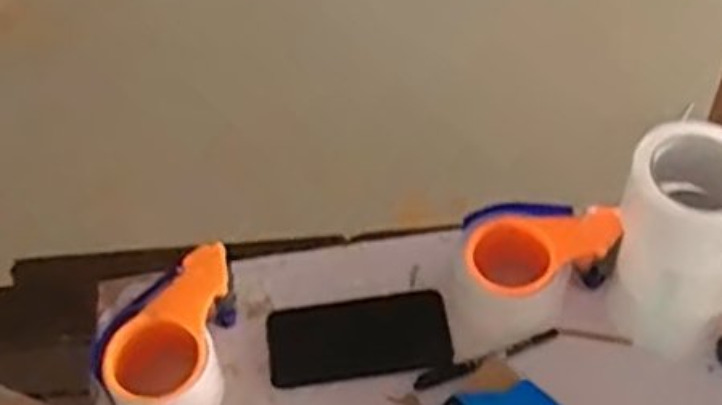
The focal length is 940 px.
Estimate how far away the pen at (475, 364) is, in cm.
82.4
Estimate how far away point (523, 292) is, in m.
0.815
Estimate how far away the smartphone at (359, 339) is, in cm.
83.7
